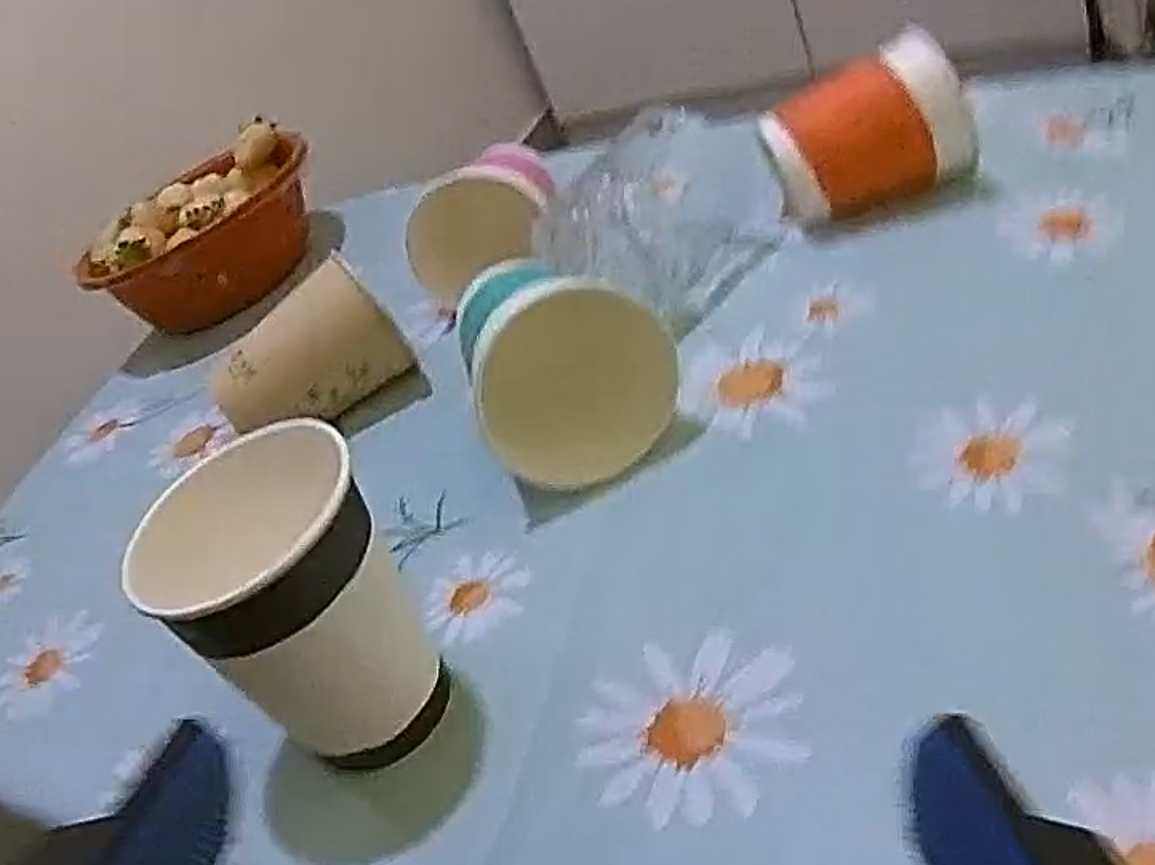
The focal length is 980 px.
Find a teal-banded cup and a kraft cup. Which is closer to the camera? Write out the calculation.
Teal-banded cup: pixel (570, 363), depth ~ 34.0 cm
Kraft cup: pixel (320, 349), depth ~ 43.4 cm
Comparison: 34.0 < 43.4
Answer: teal-banded cup
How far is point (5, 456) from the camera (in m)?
0.828
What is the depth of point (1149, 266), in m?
0.338
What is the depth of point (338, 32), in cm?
129.5
